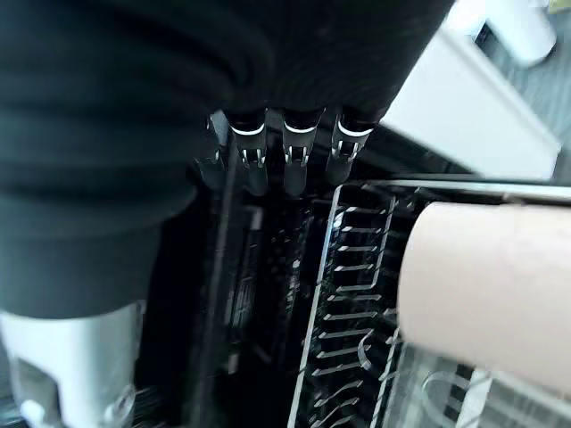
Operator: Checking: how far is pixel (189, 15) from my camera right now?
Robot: approx. 4.0 cm
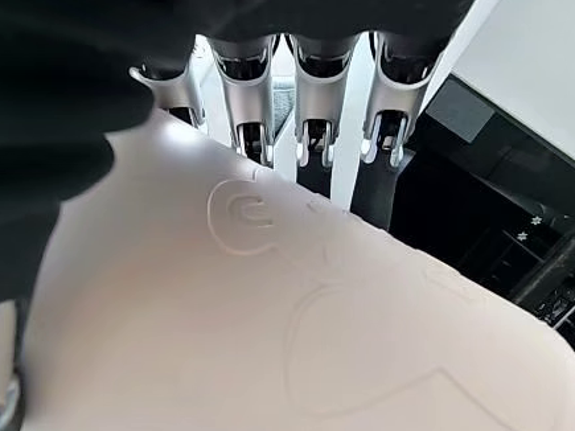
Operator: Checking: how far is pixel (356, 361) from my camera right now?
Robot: approx. 7.9 cm
